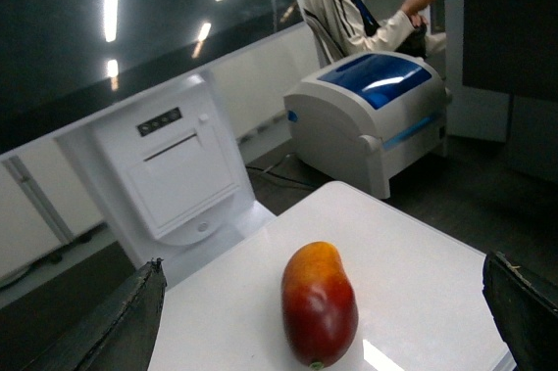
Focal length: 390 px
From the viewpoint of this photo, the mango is 31 centimetres away.
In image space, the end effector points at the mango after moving down.
